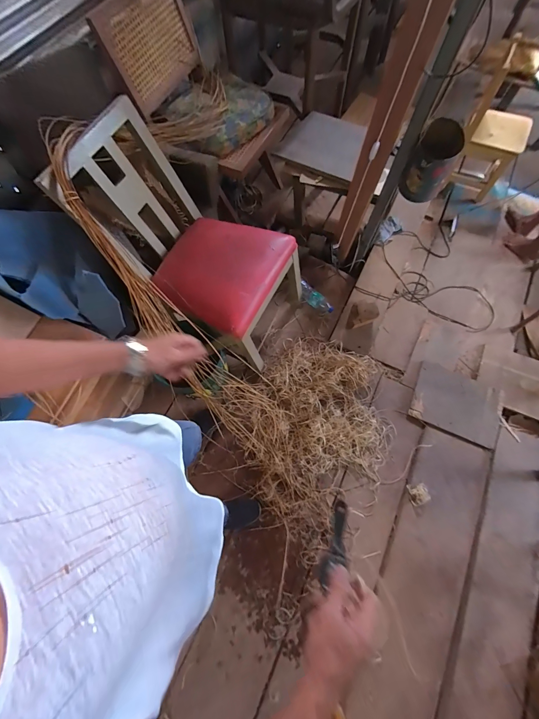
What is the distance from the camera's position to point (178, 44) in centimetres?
124.2

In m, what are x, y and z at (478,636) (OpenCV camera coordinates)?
(0.734, 0.973, 0.996)

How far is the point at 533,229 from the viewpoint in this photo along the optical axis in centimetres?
151.1

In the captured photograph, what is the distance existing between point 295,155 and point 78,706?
162.9 centimetres

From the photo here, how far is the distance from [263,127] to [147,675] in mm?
1660

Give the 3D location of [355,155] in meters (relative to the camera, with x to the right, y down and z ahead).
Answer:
(0.359, -0.854, 1.185)

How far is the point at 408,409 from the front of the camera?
51.02 inches

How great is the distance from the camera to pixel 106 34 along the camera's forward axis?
109.1 centimetres

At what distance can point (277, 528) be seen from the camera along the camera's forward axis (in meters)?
1.170

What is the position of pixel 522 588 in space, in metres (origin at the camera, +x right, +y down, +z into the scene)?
(0.924, 0.836, 1.034)

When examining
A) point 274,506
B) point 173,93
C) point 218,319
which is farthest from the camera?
point 173,93

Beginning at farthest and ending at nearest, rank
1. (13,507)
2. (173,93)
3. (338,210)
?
(338,210) > (173,93) > (13,507)

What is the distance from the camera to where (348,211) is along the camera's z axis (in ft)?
4.394

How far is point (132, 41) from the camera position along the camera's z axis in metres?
1.150

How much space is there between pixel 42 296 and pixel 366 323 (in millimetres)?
1369

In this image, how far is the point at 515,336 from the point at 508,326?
0.056 meters

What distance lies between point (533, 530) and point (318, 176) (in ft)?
5.579

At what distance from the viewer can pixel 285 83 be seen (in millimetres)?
1613

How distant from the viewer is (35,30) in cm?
106.3

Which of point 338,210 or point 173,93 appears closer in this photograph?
point 173,93

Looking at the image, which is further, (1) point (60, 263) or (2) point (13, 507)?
(1) point (60, 263)

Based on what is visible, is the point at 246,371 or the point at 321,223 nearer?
the point at 246,371

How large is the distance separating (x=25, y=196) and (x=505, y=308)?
2340 mm
